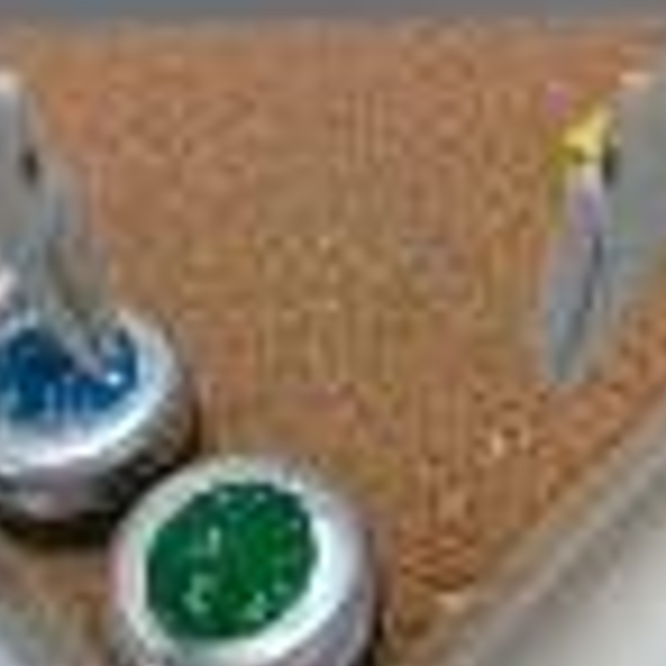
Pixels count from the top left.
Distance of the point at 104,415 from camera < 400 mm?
yes
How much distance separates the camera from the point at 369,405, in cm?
30.3 cm
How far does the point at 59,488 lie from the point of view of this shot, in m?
0.255 m
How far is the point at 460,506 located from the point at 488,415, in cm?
3.4 cm
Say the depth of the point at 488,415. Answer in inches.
11.7 in
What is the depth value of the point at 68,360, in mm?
271 mm
